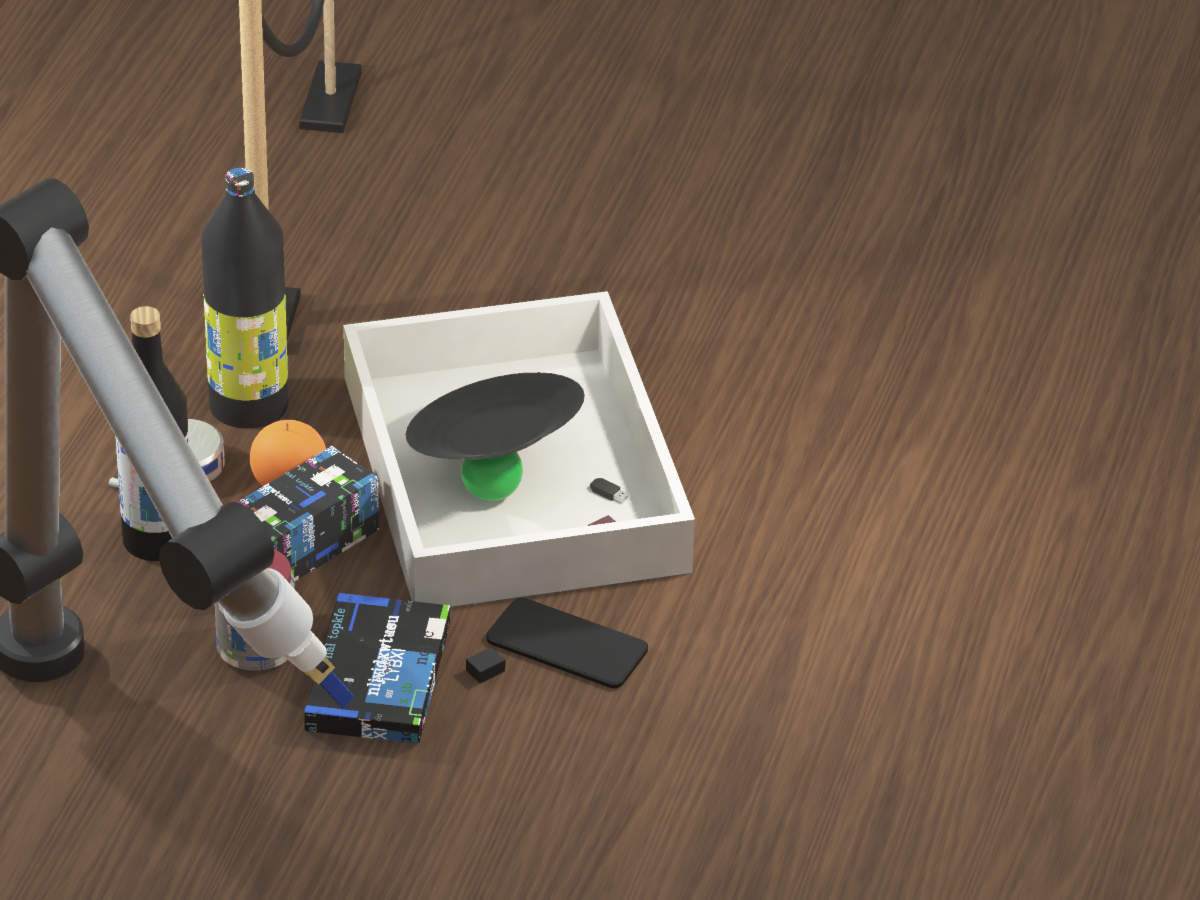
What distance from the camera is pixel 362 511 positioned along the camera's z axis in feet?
15.39

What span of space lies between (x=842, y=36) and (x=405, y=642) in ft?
4.14

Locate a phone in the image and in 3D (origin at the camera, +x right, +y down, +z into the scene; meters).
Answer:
[567, 642], at (-0.034, 0.200, 4.586)

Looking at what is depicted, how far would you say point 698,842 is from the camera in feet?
14.35

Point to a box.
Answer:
(380,667)

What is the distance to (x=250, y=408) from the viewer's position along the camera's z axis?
484.0 centimetres

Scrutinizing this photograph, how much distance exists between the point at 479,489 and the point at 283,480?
0.21 meters

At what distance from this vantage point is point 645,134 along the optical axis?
5299 mm

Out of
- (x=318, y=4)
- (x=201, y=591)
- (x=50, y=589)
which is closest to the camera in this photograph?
(x=201, y=591)

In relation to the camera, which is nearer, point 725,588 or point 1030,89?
point 725,588

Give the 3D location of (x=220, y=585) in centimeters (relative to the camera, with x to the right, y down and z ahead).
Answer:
(-34.2, 12.2, 397.4)

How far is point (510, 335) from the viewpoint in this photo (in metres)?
4.93

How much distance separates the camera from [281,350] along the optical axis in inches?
189.72

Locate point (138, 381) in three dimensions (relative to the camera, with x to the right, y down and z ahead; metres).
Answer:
(-0.426, -0.063, 4.072)

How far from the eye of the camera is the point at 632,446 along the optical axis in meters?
4.84

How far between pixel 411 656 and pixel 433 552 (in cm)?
12.0

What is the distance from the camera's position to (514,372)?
16.200 feet

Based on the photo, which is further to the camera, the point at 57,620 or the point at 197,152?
the point at 197,152

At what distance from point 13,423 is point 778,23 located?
4.905 feet
